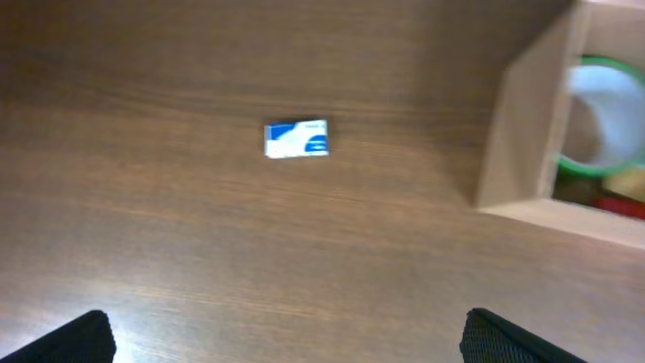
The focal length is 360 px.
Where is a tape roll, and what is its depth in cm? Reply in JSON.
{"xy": [606, 134], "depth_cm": 30.1}
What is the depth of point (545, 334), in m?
0.30
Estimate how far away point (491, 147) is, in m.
0.31
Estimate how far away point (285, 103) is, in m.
0.35
